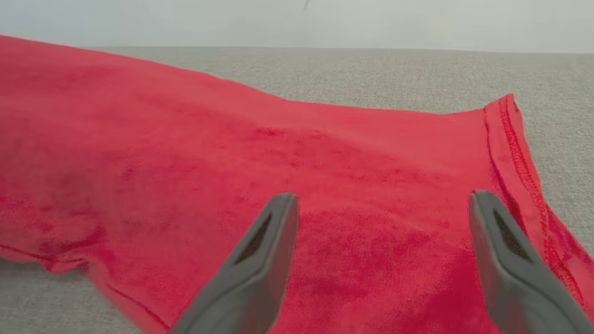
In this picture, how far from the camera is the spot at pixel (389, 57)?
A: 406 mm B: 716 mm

A: 406 mm

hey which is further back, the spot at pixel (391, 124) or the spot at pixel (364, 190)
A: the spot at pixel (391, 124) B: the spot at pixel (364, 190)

A: the spot at pixel (391, 124)

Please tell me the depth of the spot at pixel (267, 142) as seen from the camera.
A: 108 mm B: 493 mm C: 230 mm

C: 230 mm

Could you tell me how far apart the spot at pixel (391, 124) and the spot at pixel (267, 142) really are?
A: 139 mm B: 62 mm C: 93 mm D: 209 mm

C: 93 mm

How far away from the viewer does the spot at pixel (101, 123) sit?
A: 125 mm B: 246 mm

B: 246 mm

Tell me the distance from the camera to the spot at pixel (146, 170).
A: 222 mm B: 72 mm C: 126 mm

A: 222 mm

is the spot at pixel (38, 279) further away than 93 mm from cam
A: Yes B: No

A: Yes

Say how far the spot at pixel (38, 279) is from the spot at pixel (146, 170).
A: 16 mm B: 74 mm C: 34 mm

B: 74 mm

